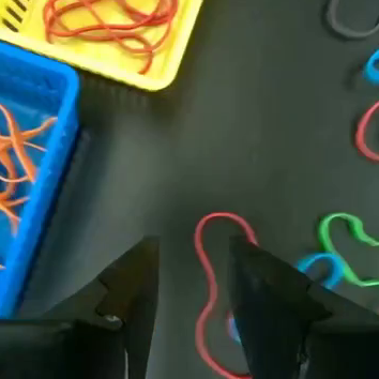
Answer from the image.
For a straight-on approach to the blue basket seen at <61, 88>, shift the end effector 6.0 centimetres left and 4.4 centimetres up.
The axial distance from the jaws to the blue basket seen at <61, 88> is 7.8 centimetres.
